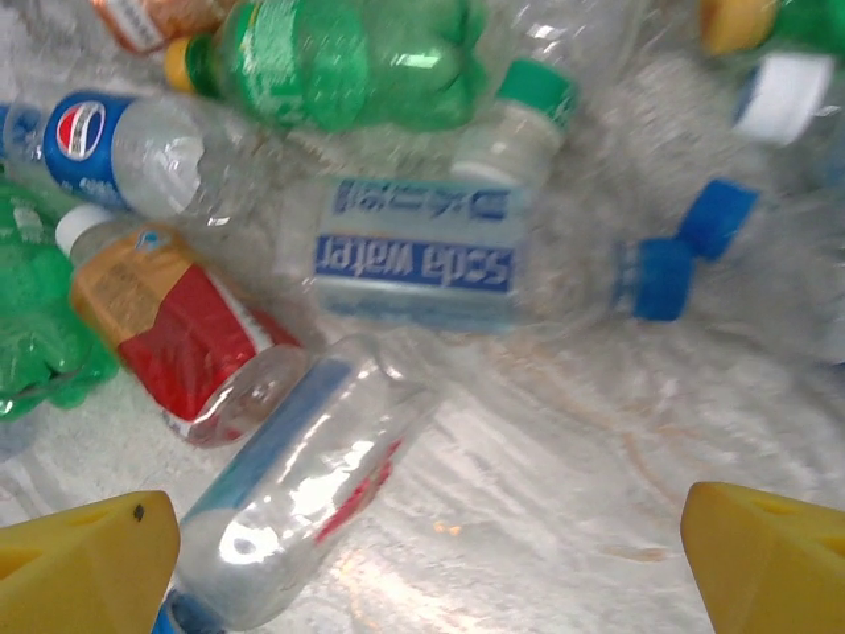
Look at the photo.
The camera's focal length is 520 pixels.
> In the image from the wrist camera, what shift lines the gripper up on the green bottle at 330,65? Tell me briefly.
39 mm left and 76 mm up to line up with the green bottle at 330,65.
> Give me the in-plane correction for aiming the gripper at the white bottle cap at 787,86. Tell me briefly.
Slide 130 mm right and 69 mm up.
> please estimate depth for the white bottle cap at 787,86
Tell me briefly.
183 mm or so.
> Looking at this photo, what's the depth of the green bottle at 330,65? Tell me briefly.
That's 213 mm.
